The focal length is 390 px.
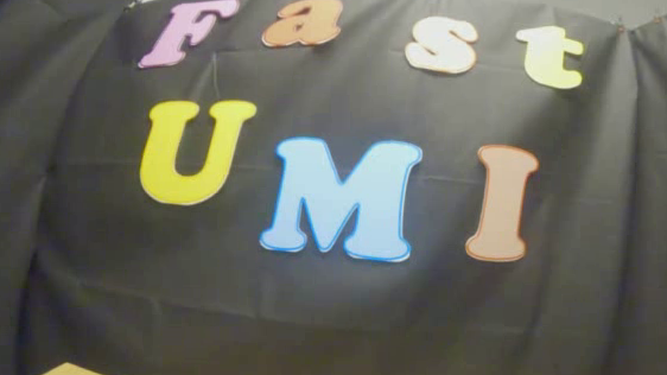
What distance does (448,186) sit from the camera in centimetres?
79.0

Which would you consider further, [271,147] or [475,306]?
[271,147]

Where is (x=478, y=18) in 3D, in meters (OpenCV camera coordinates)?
(0.339, -0.553, 0.909)

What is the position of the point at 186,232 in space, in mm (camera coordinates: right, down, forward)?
(-366, 98, 880)

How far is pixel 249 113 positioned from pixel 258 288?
47.9 cm

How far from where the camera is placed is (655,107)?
67.9 cm

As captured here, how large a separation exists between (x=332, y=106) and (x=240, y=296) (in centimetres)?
52.9

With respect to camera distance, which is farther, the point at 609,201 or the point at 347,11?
the point at 347,11

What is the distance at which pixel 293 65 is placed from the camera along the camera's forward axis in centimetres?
96.1

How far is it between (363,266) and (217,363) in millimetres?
437

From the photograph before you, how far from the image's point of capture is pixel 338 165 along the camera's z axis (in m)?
0.851

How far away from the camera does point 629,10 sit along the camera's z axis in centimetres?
89.0

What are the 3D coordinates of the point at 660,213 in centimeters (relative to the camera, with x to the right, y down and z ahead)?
(67.6, 2.3, 58.1)

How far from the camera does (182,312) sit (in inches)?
32.48

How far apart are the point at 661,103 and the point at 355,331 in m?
0.965

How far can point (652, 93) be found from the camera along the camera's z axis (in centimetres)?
70.1

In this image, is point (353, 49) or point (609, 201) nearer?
point (609, 201)

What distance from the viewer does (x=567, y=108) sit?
792 mm

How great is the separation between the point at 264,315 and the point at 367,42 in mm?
783

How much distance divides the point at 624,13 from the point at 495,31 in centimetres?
54.1

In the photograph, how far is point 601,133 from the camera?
0.739 metres
